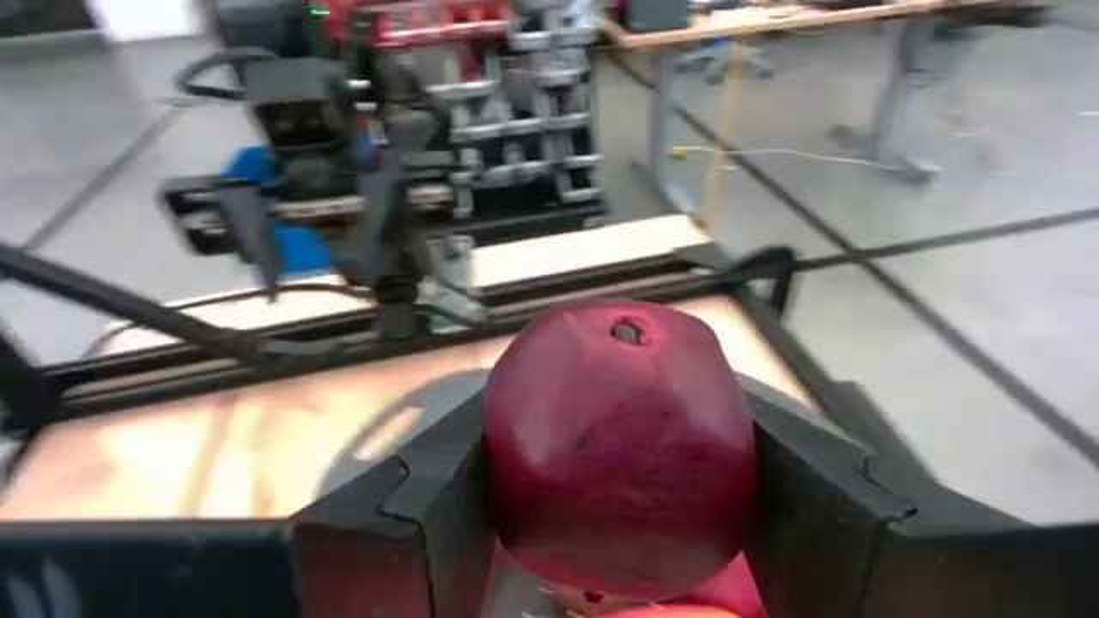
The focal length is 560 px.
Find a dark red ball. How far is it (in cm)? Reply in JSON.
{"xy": [620, 443], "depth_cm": 7.2}
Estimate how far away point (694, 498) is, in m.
0.074
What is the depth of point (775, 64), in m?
4.062
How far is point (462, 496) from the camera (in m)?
0.072
